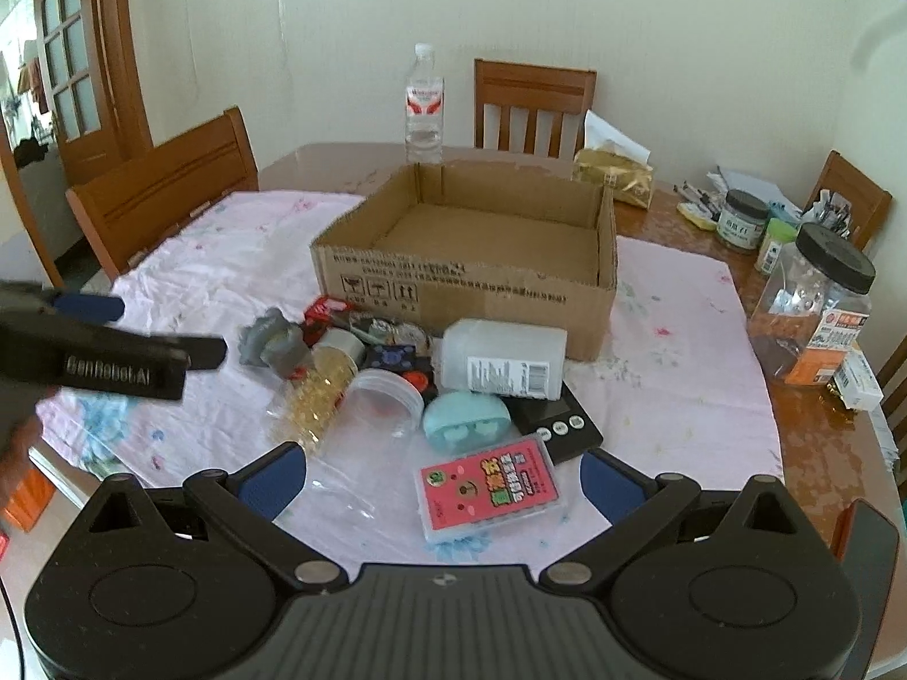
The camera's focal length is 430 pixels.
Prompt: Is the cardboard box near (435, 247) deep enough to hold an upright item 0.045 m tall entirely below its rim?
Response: yep

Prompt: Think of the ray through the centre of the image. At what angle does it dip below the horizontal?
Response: 43 deg

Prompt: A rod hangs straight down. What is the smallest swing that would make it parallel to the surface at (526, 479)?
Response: 83 deg

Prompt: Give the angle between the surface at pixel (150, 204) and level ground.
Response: 78 deg

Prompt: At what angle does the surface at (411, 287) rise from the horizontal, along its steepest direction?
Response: 90 deg

